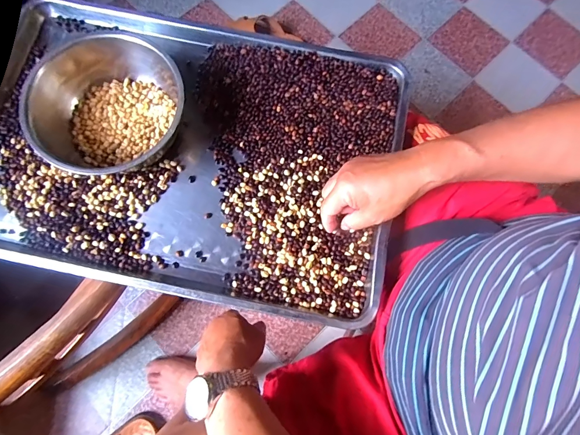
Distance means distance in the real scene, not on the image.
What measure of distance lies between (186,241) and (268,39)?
0.32 meters

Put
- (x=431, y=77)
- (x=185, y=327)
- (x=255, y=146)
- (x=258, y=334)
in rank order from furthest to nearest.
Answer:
(x=431, y=77) → (x=185, y=327) → (x=255, y=146) → (x=258, y=334)

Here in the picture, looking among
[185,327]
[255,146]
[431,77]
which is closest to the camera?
[255,146]

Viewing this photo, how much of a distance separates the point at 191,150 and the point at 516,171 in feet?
1.33

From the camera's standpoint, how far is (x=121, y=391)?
0.76 metres

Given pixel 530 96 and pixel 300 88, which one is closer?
pixel 300 88

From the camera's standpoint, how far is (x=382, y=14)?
1.03m

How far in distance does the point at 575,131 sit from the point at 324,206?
0.859ft

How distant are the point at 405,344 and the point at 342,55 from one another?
1.323 feet

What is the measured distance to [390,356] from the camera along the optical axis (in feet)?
1.21

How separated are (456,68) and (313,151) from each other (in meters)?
0.77

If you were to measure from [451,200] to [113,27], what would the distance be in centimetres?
56.7

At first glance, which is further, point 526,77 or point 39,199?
point 526,77

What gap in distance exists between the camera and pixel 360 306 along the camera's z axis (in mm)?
419

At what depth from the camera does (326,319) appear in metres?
0.40

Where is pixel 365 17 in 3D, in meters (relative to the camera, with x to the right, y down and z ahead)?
(0.239, -0.630, 1.022)

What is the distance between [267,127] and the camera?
1.553 ft

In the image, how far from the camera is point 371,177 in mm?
365

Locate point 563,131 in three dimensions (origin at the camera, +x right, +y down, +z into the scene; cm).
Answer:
(27.1, -8.6, 32.2)

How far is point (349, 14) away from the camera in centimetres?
106.0

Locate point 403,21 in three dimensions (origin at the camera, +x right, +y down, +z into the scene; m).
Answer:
(0.358, -0.619, 1.026)

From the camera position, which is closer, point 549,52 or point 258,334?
point 258,334

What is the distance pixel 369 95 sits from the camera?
47.1cm
